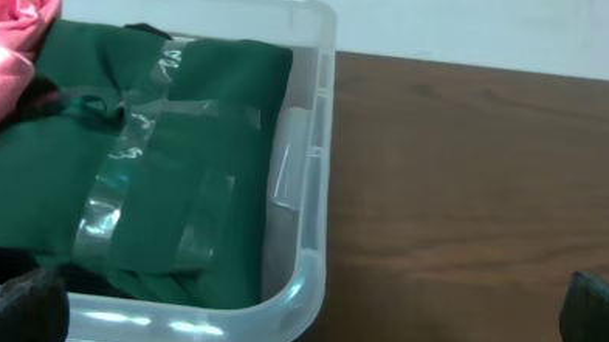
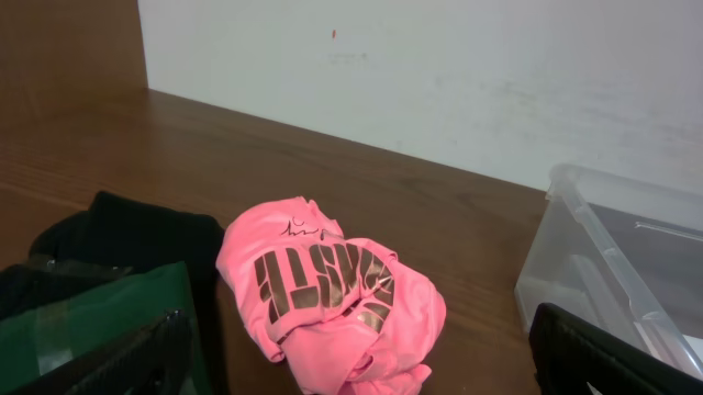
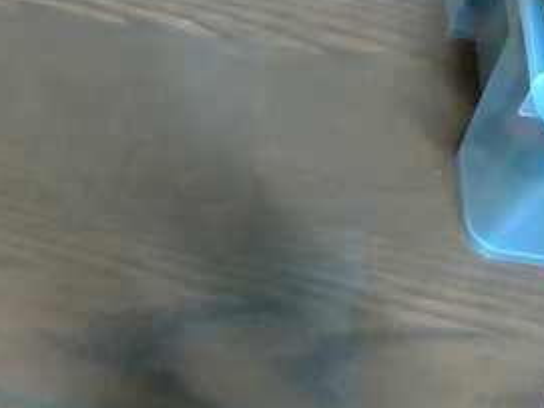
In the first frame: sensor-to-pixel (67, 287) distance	0.184 metres
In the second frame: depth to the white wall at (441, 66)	0.535 metres
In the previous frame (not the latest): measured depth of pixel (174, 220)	0.305 metres
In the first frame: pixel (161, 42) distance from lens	0.275 metres
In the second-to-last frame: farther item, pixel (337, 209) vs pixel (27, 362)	pixel (337, 209)
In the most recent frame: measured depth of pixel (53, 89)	0.396 metres
